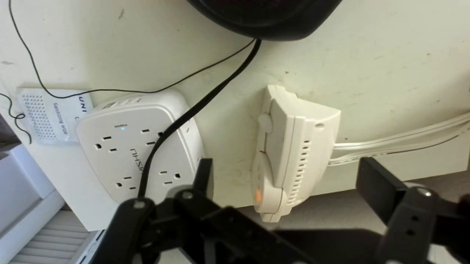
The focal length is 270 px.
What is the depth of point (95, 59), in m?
0.25
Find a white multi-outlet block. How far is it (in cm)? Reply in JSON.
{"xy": [147, 143], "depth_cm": 24.1}
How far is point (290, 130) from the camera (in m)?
0.19
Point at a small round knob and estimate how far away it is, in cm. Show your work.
Position in the image: (265, 122)
Edge pixels: (263, 114), (267, 132)
Size in pixels = √((267 - 263)² + (132 - 114)²) = 18 px
Real size ≈ 1.6 cm
Distance = focal length · real size / size in pixels = 270 · 1.6 / 18 = 24.0 cm
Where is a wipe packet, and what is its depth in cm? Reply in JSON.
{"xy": [49, 117], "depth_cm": 28.0}
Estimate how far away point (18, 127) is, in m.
0.29
